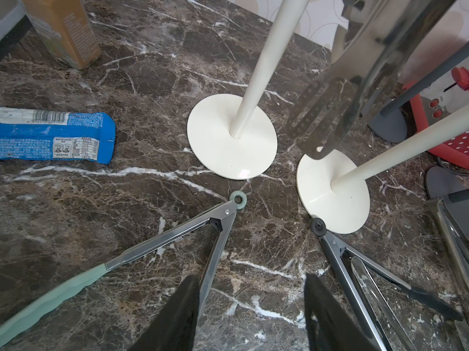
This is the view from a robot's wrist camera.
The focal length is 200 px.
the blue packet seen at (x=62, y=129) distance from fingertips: 256 millimeters.
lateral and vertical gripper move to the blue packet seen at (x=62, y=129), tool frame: 205 millimeters left; 33 millimeters up.
